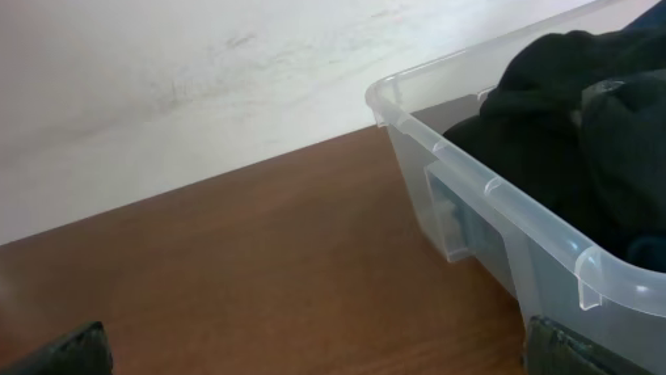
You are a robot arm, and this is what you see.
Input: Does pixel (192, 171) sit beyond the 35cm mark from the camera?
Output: yes
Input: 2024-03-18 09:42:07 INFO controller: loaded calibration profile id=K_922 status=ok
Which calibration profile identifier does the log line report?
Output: K_922
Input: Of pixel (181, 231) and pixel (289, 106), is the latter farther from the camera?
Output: yes
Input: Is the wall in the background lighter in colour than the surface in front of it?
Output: Yes, the wall is lighter in colour than the surface.
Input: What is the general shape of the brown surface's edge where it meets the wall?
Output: The edge is a straight line.
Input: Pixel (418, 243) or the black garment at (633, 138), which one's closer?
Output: the black garment at (633, 138)
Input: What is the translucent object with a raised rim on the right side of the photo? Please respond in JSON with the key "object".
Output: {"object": "plastic storage bin"}
